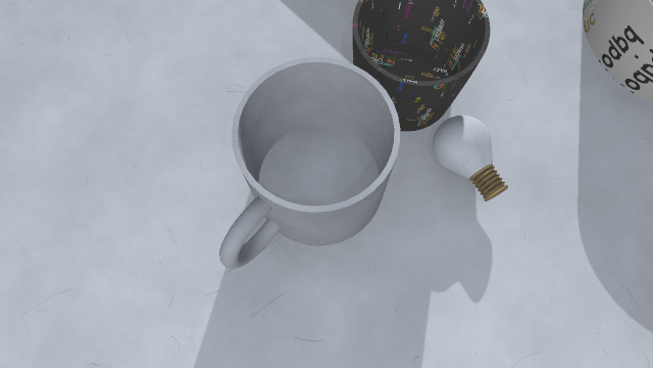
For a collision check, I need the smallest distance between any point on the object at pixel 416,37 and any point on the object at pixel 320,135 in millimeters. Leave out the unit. 10
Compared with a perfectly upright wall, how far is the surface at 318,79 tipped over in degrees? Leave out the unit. 0
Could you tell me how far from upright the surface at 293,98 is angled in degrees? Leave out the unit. 0
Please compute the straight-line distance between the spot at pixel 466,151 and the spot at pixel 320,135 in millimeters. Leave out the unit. 95
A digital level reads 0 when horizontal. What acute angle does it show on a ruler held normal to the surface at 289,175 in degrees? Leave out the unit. 90
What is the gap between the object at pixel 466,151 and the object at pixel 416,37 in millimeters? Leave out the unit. 6
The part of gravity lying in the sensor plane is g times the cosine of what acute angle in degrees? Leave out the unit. 72
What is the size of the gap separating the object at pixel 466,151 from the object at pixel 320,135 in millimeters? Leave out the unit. 32
